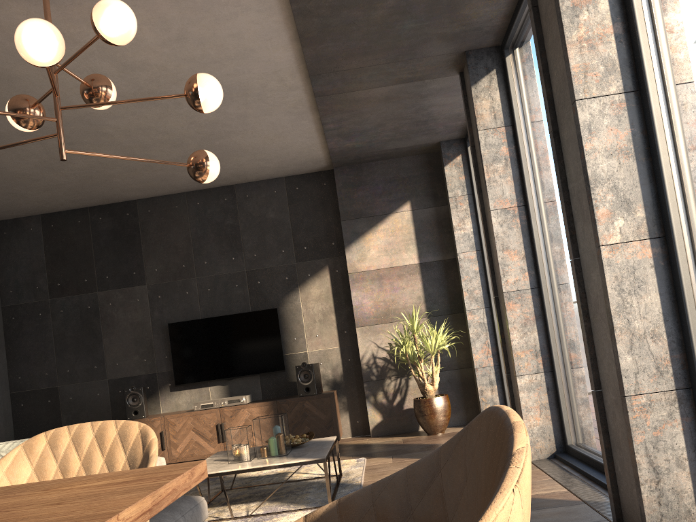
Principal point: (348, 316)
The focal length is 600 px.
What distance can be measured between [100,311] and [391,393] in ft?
11.4

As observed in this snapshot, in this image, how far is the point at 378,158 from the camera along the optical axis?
6.60 metres

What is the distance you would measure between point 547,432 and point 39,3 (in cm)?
411

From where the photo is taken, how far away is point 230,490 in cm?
456

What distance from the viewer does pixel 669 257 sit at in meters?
2.36

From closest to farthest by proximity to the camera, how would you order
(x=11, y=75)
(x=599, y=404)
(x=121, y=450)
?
(x=121, y=450) → (x=599, y=404) → (x=11, y=75)

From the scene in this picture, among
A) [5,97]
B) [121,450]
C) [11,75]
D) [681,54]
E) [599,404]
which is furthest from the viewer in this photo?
[5,97]

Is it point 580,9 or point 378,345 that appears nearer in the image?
point 580,9

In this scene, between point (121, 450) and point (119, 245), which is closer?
point (121, 450)

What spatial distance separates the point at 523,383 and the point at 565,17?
8.19 ft

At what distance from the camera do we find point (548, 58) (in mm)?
2764

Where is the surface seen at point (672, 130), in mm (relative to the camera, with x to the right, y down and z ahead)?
(1239, -709, 2291)

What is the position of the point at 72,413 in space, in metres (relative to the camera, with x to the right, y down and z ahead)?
(-3.17, 1.12, 6.91)

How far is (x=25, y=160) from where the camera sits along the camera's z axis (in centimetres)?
543

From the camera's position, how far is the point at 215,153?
5899mm

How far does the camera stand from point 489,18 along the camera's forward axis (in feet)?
13.1

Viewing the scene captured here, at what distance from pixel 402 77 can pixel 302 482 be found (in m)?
3.22

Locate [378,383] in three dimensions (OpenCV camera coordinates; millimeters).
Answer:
(329, 737, 6536)

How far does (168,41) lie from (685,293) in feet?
10.9

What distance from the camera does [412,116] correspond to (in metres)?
5.53

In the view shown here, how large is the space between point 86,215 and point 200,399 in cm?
255

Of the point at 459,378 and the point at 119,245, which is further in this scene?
the point at 119,245

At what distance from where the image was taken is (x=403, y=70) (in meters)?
4.59
